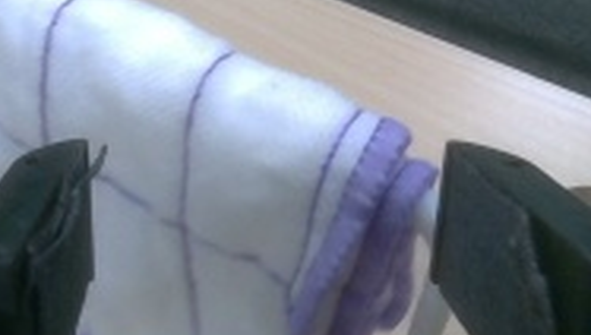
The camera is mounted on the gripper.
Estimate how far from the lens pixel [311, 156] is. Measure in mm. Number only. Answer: 146
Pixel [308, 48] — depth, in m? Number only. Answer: 0.448
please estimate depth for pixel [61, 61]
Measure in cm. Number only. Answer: 16.7
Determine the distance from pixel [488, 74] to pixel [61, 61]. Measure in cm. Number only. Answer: 32.2
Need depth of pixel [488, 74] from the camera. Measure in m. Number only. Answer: 0.436
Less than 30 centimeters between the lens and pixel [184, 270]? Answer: Yes.
